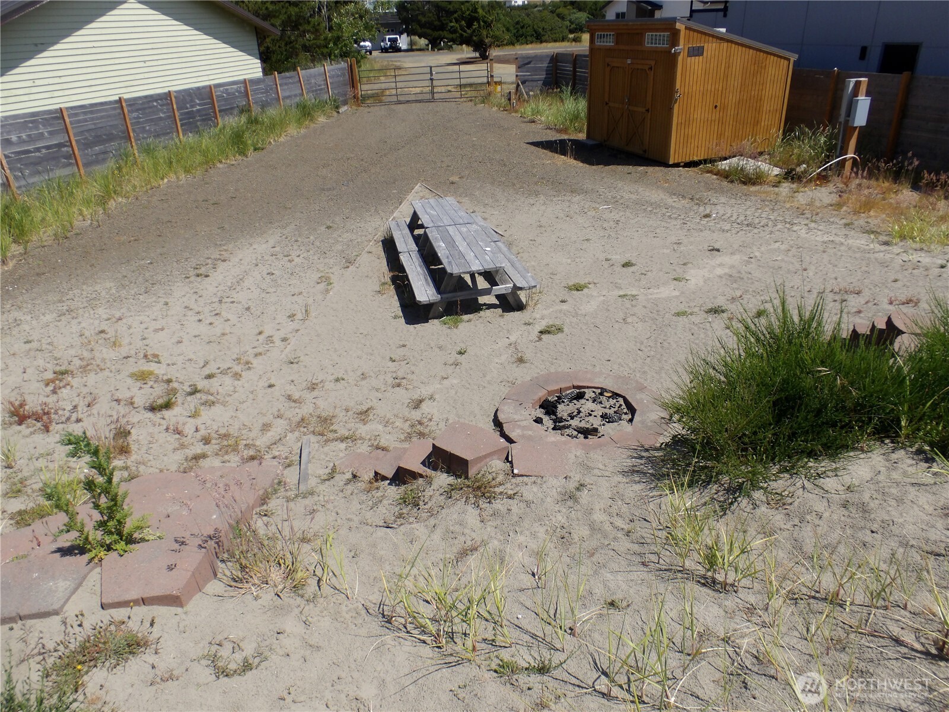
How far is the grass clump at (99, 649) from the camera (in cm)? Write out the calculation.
Edge pixels: (49, 684), (154, 622)
Actual span ~ 45.3 cm
Span in the image = sqrt((154 - 49)**2 + (684 - 622)**2) = 122 px
Focal length ~ 660 px
Distance = focal length * actual span / span in the image = 660 * 45.3 / 122 = 245.1 cm
